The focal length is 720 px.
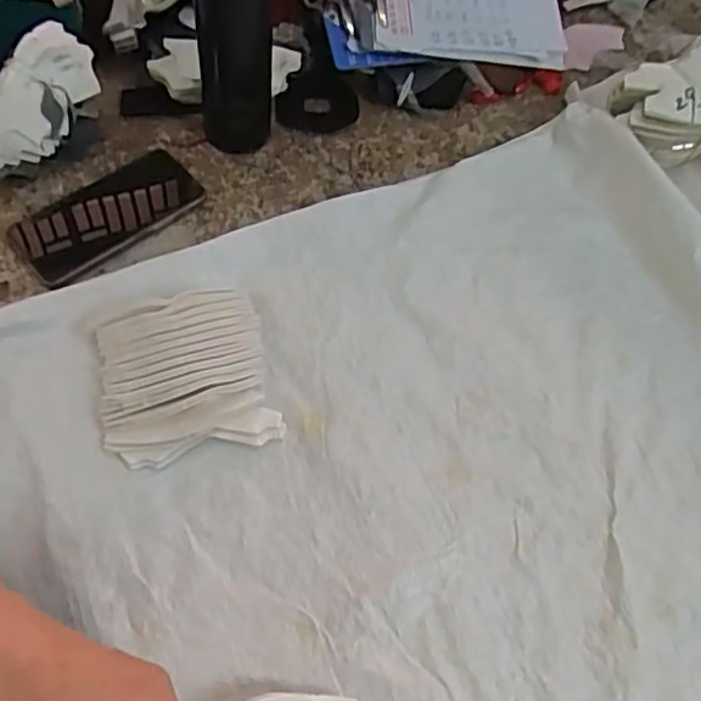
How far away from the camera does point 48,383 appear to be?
1.807ft

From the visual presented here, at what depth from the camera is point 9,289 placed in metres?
0.585

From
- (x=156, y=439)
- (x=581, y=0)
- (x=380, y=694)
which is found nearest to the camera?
(x=380, y=694)

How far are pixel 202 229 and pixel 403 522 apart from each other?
31.2 centimetres

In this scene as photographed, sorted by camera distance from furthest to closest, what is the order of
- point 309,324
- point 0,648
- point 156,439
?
point 309,324, point 156,439, point 0,648

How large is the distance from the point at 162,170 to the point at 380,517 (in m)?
0.379

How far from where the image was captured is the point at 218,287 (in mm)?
584

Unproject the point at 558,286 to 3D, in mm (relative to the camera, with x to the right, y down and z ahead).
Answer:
(182, -57, 640)

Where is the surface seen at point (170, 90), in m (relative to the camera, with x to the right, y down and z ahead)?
(-0.176, -0.255, 0.695)

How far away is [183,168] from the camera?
0.669 m

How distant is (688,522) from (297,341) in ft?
1.068

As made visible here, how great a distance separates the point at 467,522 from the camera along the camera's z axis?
0.525m

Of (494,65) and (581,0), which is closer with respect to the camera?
(494,65)

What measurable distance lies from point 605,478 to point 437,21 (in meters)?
0.476

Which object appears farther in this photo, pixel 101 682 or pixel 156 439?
pixel 156 439

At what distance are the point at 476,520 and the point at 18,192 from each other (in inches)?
19.06

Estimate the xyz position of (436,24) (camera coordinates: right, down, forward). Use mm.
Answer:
(86, -329, 725)

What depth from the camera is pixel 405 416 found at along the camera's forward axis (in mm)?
563

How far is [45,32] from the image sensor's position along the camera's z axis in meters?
0.617

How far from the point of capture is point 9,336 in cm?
56.1

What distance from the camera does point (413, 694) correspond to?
473 mm

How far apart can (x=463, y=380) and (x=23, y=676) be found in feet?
1.320

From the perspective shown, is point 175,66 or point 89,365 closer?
point 89,365
